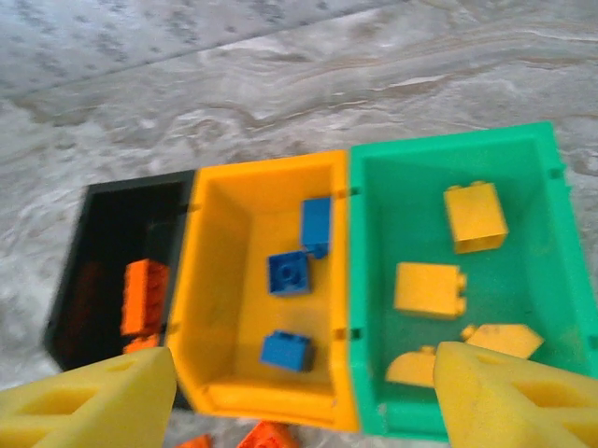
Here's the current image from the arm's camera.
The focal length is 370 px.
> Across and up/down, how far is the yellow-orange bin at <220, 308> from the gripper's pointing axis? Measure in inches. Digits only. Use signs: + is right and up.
(-2.5, -4.3)
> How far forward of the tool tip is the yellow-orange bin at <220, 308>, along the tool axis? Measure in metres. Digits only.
0.160
